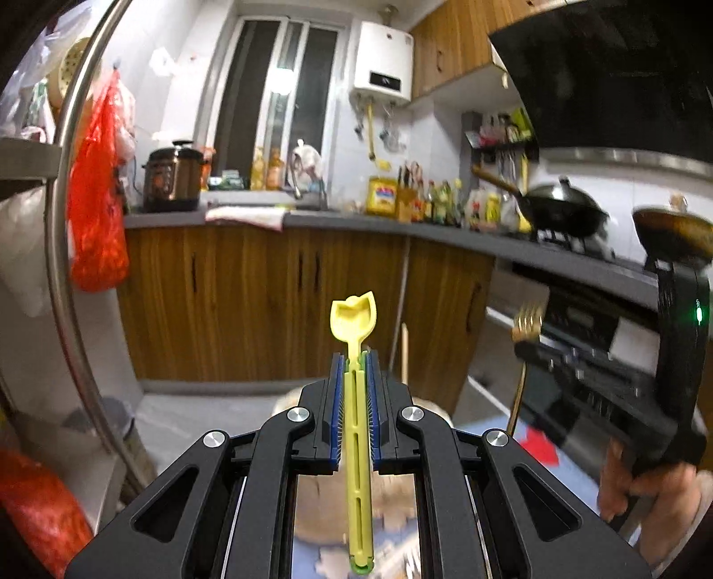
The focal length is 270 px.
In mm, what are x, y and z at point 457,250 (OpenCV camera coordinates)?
(315, -139, 814)

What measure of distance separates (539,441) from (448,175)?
141.8 centimetres

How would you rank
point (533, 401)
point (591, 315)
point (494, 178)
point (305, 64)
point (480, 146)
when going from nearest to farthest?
point (591, 315), point (533, 401), point (494, 178), point (480, 146), point (305, 64)

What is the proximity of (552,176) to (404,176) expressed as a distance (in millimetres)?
793

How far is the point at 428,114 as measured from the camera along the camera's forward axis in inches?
51.31

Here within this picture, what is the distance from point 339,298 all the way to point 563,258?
0.811 m

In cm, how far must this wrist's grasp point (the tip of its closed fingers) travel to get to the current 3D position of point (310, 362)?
105.3

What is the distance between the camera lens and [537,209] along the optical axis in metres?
0.693

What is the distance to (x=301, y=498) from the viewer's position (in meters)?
0.159

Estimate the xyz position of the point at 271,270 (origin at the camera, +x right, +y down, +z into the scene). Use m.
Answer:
(-0.310, -0.089, 0.962)

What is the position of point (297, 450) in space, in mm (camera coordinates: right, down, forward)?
(-17, 44, 67)

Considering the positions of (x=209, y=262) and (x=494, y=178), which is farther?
(x=209, y=262)

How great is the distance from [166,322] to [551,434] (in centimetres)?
128.3

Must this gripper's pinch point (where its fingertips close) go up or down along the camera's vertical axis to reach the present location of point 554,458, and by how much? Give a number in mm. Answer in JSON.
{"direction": "down", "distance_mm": 217}

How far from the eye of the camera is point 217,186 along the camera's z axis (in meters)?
1.283

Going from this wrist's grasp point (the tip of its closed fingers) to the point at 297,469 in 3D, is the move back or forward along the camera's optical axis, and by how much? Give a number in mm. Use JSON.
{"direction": "back", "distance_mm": 65}

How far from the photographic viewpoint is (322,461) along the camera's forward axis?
6.4 centimetres

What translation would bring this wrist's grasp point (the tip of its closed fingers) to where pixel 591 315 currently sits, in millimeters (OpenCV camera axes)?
(470, 7, 270)

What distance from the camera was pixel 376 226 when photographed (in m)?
1.020

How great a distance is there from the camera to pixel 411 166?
4.624 feet

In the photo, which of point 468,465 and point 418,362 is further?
point 418,362

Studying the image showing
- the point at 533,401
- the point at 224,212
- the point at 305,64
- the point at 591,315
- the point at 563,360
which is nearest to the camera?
the point at 563,360

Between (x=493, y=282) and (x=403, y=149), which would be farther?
(x=403, y=149)

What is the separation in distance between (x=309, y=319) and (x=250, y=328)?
0.238 meters

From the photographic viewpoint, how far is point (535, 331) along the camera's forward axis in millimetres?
186

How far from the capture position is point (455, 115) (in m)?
1.295

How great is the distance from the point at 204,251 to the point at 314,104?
4.063 feet
